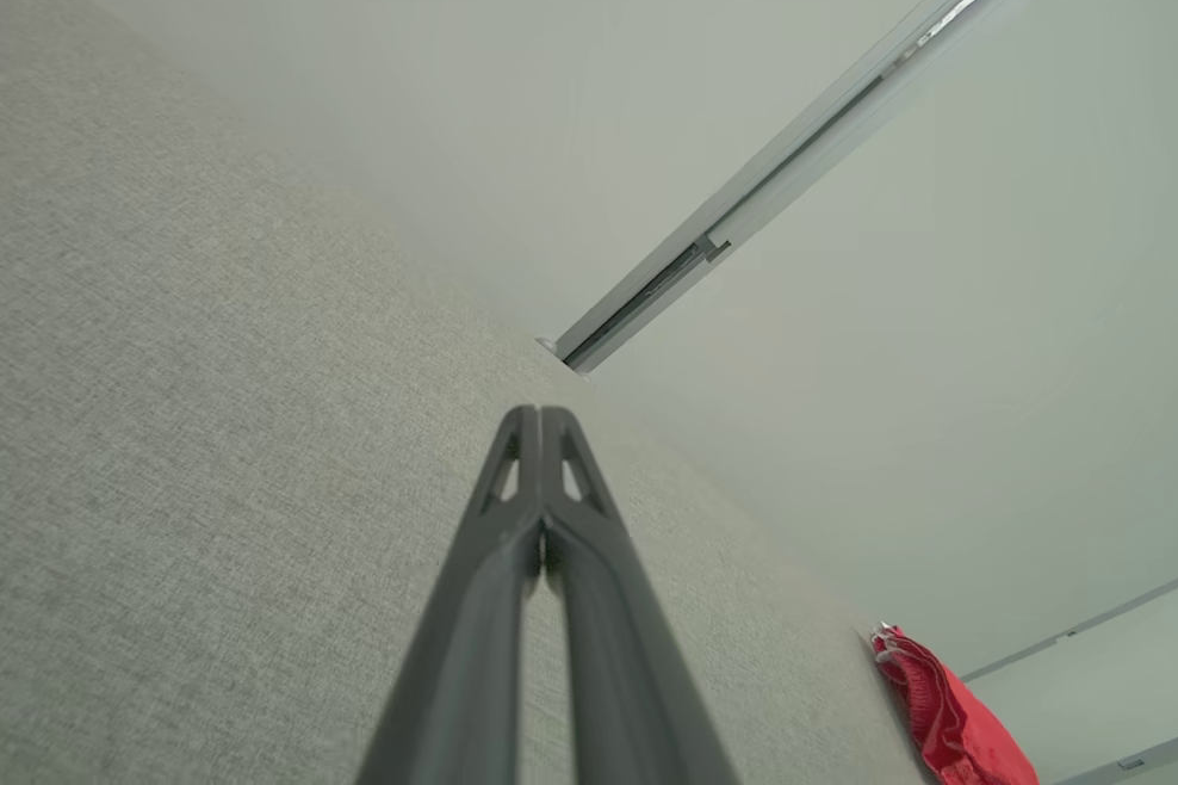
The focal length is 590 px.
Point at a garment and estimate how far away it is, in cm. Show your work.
Position in the image: (953, 718)
Edges: (916, 742), (972, 694)
Span in pixels = sqrt((972 - 916)**2 + (742 - 694)**2) = 74 px
Actual span ~ 6.2 cm
Depth = focal length * actual span / span in pixels = 590 * 6.2 / 74 = 49.4 cm
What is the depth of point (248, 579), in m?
0.183
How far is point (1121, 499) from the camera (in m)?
0.915
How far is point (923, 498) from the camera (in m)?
0.939
